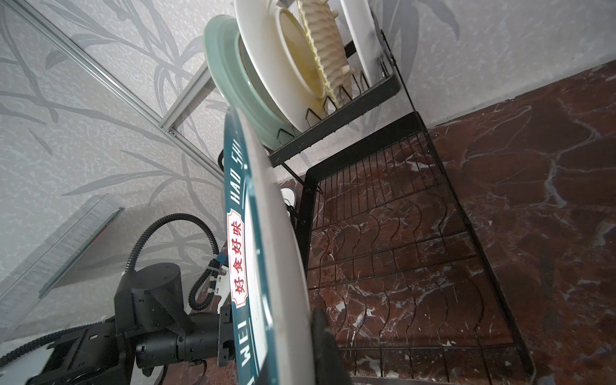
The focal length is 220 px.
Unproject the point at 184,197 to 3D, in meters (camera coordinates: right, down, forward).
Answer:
(-0.440, 0.012, 0.821)

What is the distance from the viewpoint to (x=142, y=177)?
73.1 centimetres

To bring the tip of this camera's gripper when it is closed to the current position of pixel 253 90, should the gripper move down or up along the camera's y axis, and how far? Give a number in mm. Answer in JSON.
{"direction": "up", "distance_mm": 165}

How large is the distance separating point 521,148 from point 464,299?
240mm

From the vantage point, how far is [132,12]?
52.7cm

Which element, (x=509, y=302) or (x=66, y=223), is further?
(x=66, y=223)

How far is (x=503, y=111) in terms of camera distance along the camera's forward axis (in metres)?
0.390

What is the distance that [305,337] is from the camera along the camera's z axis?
0.228 feet

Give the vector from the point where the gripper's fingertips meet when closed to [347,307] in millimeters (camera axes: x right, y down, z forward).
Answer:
(79, 128, 271)

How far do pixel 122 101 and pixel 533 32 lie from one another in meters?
1.050

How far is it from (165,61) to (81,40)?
0.271 m

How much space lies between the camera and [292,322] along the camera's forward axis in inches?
2.66

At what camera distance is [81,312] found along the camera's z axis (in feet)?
1.902

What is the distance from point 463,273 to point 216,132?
757 millimetres

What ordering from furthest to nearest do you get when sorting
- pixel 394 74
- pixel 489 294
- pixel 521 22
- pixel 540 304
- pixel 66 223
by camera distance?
1. pixel 66 223
2. pixel 521 22
3. pixel 489 294
4. pixel 540 304
5. pixel 394 74

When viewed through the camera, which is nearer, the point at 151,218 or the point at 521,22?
the point at 521,22

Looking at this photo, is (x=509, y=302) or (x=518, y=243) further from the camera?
(x=518, y=243)

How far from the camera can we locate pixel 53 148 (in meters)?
0.591

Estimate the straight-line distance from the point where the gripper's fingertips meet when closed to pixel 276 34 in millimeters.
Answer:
245

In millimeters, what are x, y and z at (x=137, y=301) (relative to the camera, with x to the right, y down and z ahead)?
(-199, 121, 262)

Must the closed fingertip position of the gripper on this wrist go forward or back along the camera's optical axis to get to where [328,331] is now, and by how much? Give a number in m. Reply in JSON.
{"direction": "back", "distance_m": 0.018}

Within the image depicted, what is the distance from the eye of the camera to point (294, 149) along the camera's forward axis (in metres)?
0.268

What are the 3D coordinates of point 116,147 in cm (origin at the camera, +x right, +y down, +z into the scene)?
(-59.3, -14.0, 69.4)

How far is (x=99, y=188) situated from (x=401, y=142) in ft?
2.807

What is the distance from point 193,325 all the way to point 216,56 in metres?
0.322

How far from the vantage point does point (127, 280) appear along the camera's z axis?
0.898ft

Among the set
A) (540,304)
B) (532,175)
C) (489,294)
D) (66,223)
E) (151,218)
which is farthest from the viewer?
(151,218)
